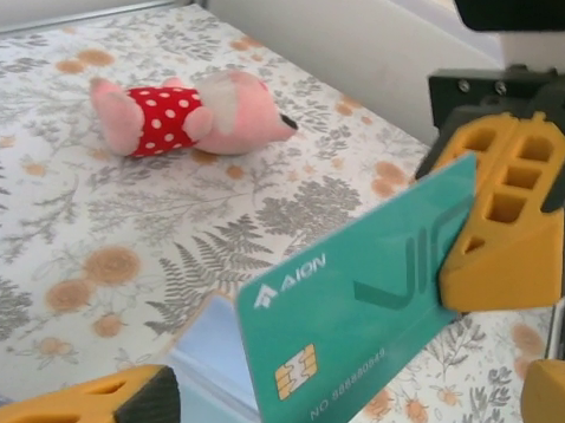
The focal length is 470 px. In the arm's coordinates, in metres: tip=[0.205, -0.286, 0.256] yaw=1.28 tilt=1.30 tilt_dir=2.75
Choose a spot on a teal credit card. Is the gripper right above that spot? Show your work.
Teal credit card: at (356, 320)
Going straight down, the gripper lands at: (324, 420)
Gap right in the image ~ 0.002 m
Gap up in the image ~ 0.017 m
Image right, in the arm's axes = (cos(yaw), sin(yaw)) = (cos(1.28), sin(1.28)) = (0.287, 0.958)
Image up, in the arm's axes = (-sin(yaw), cos(yaw)) = (-0.958, 0.287)
Move = gap right * image right + gap up * image up = 0.002 * (0.287, 0.958) + 0.017 * (-0.958, 0.287) = (-0.016, 0.007) m
Target = tip + move = (0.205, -0.286) + (-0.016, 0.007) = (0.189, -0.279) m
Distance to move = sqrt((-0.016)**2 + 0.007**2) = 0.017 m
Lined up (within 0.02 m)? 0.017 < 0.02, so yes
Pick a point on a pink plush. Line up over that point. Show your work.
Pink plush: at (192, 119)
Going straight down, the gripper lands at: (324, 420)
Gap right in the image ~ -0.094 m
Gap up in the image ~ 0.351 m
Image right, in the arm's axes = (cos(yaw), sin(yaw)) = (cos(1.28), sin(1.28)) = (0.287, 0.958)
Image up, in the arm's axes = (-sin(yaw), cos(yaw)) = (-0.958, 0.287)
Move = gap right * image right + gap up * image up = -0.094 * (0.287, 0.958) + 0.351 * (-0.958, 0.287) = (-0.363, 0.011) m
Target = tip + move = (0.205, -0.286) + (-0.363, 0.011) = (-0.158, -0.275) m
Distance to move = sqrt((-0.363)**2 + 0.011**2) = 0.363 m
Lined up already (within 0.02 m)? 0.363 >= 0.02, so no
